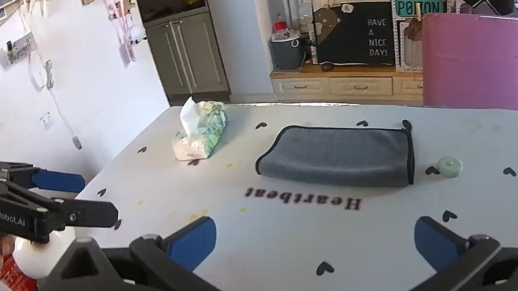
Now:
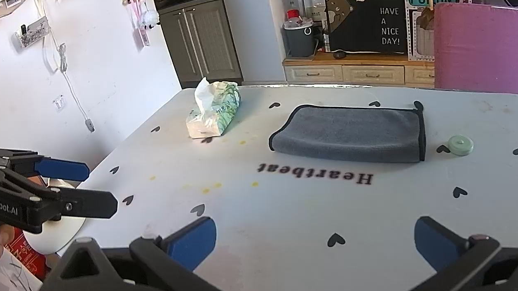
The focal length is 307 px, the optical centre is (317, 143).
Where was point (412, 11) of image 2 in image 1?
[400, 22]
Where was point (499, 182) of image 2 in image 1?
[489, 204]
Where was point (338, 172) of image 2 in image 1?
[325, 197]
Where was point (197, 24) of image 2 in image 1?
[185, 36]
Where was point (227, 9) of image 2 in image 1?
[214, 21]
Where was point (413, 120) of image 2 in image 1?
[401, 141]
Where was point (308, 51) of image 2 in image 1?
[295, 63]
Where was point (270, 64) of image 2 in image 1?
[258, 77]
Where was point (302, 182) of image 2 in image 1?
[289, 208]
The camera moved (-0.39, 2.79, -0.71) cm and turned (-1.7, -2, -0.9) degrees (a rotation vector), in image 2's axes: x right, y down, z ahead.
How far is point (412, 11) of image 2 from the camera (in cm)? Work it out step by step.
Same point in image 1: (400, 22)
Lens distortion: too large to triangulate
Estimated depth ~ 192.0 cm
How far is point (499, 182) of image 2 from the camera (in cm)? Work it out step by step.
Same point in image 1: (489, 204)
Lens distortion: too large to triangulate
Estimated depth ~ 45.6 cm
